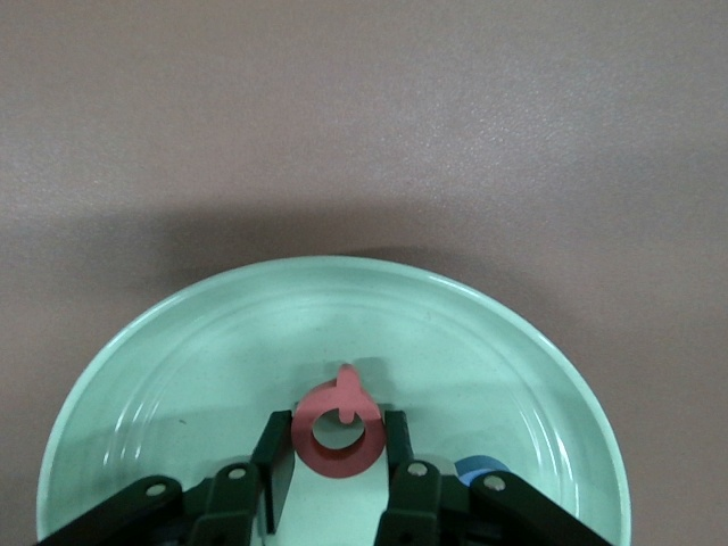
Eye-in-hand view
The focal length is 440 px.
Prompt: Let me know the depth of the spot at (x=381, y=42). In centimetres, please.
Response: ~14.3 centimetres

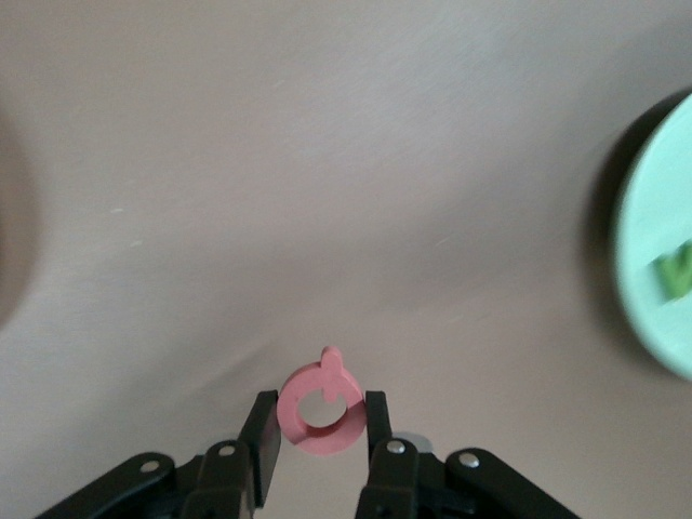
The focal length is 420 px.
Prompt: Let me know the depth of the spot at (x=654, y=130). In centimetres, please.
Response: ~25.7 centimetres

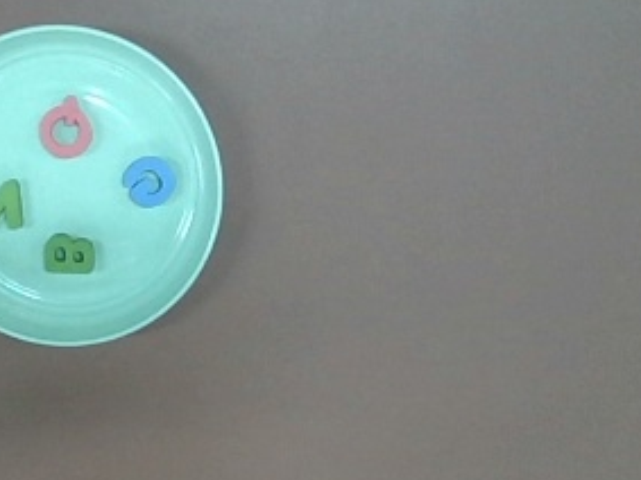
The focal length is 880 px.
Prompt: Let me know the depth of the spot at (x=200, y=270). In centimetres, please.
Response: ~54.7 centimetres

